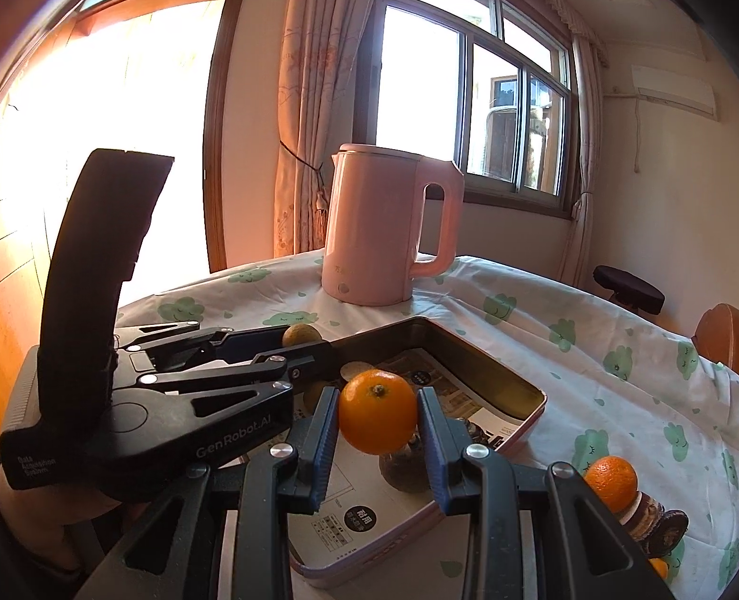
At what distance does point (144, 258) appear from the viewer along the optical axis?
0.843m

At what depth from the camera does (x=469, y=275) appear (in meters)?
0.419

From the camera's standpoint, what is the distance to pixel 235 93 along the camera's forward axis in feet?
2.398

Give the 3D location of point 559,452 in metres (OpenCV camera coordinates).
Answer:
(0.154, 0.121, 0.174)

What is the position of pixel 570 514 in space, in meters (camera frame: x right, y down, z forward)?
(0.047, 0.049, 0.042)

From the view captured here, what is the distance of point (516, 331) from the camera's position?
0.334 meters

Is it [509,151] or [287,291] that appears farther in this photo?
[509,151]

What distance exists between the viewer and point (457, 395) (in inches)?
9.48

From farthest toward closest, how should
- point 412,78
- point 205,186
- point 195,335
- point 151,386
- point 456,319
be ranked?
point 412,78, point 205,186, point 456,319, point 195,335, point 151,386

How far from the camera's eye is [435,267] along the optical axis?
39.1cm

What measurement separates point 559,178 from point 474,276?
203.6 cm

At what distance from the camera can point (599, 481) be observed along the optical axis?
0.395 feet

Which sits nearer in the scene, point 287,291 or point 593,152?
point 287,291

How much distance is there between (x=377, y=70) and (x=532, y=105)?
1217 millimetres

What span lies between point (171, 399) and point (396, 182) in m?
0.340

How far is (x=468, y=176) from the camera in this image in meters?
1.359

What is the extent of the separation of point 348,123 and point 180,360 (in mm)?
1075

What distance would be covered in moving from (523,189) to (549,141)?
1.859ft

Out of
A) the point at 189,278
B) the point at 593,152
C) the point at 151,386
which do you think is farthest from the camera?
the point at 593,152

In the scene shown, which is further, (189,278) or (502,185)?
(502,185)

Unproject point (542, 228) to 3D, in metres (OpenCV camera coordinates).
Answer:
(1.189, -0.518, 1.711)

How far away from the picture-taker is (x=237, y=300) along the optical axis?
36.9cm

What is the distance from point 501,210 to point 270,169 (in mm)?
1242
